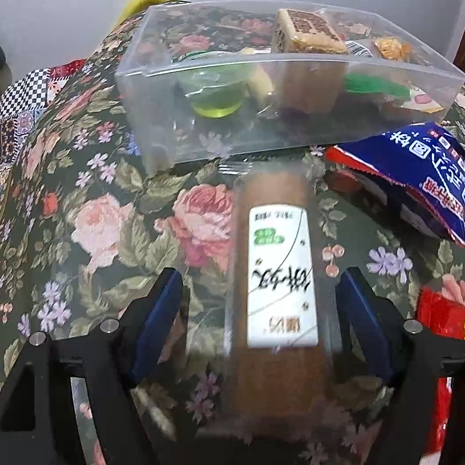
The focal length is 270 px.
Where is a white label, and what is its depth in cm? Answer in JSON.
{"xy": [280, 269], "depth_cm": 10.1}
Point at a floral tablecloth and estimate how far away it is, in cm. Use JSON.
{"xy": [94, 225], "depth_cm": 14.4}
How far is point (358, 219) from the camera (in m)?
0.152
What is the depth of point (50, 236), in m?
0.133
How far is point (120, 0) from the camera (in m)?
0.876
